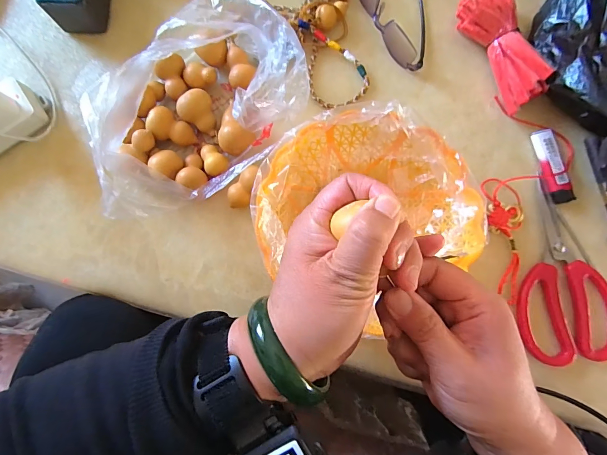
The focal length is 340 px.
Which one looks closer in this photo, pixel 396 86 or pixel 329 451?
pixel 396 86

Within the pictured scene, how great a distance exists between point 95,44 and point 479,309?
0.469 m

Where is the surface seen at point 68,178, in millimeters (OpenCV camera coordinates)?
(-263, -55, 353)

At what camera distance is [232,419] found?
197 mm

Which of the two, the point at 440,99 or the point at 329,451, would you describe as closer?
the point at 440,99

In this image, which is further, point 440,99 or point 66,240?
point 440,99

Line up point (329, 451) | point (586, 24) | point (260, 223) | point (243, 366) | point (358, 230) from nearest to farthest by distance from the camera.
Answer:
point (358, 230)
point (243, 366)
point (260, 223)
point (586, 24)
point (329, 451)

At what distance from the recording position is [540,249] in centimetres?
37.3

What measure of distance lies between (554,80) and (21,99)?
1.820 feet

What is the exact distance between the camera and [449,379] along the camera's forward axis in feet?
0.659

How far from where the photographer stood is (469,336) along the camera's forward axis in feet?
0.706

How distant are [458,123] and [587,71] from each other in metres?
0.113

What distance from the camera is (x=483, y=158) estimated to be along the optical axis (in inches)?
15.16

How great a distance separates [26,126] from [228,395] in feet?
1.173

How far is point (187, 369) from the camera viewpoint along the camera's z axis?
0.654ft

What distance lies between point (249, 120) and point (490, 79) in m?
0.291

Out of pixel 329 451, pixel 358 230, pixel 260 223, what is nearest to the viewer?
pixel 358 230

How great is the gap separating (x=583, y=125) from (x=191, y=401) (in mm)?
463

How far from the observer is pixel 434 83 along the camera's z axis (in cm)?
38.9

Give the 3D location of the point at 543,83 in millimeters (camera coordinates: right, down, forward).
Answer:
(243, -148, 358)

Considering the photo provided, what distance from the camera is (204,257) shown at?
0.356m

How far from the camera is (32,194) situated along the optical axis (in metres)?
0.348

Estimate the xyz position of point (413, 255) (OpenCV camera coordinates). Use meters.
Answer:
(0.065, 0.016, 0.207)
